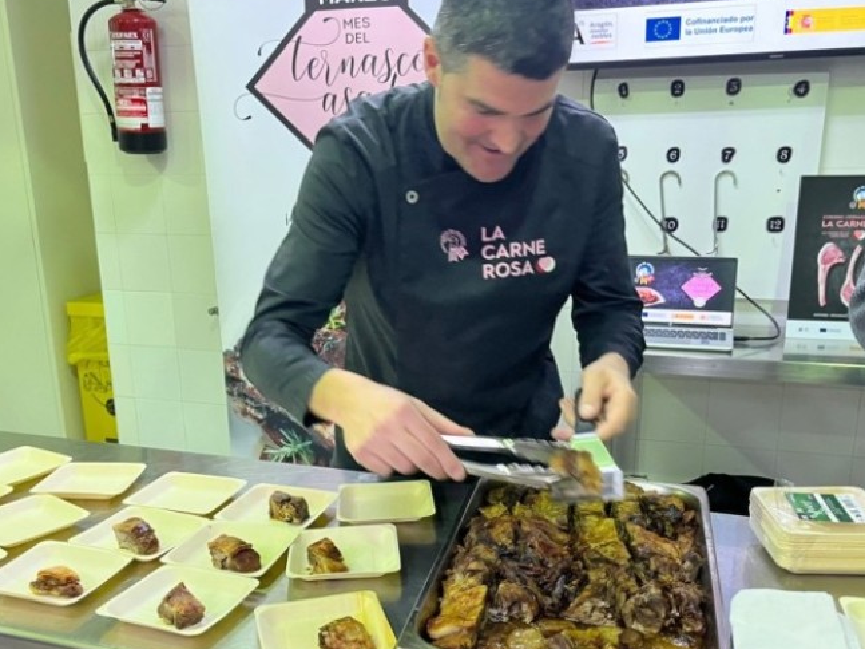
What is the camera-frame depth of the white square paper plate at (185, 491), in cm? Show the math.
Opposite edges: (123, 502), (246, 484)
True size across the line of sight ~ 25.3 cm
Apparent size = sqrt((246 - 123)**2 + (502 - 484)**2) = 124 px
Focal length ~ 790 px
Distance = focal length * true size / apparent size = 790 * 25.3 / 124 = 161.2 cm
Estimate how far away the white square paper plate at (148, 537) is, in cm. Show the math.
Opposite edges: (70, 539), (209, 521)
True size across the line of sight ~ 26.1 cm
Apparent size = sqrt((209 - 70)**2 + (539 - 521)**2) = 140 px
Distance = focal length * true size / apparent size = 790 * 26.1 / 140 = 147.3 cm
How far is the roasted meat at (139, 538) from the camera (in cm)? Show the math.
Opposite edges: (115, 536), (158, 536)
True size across the line of sight ~ 7.4 cm
Apparent size = 158 - 115 = 43 px
Distance = focal length * true size / apparent size = 790 * 7.4 / 43 = 136.0 cm
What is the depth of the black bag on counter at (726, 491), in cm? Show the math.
Opposite edges: (692, 479), (773, 485)
True size across the line of sight ~ 28.5 cm
Apparent size = sqrt((773 - 692)**2 + (485 - 479)**2) = 81 px
Distance = focal length * true size / apparent size = 790 * 28.5 / 81 = 278.0 cm
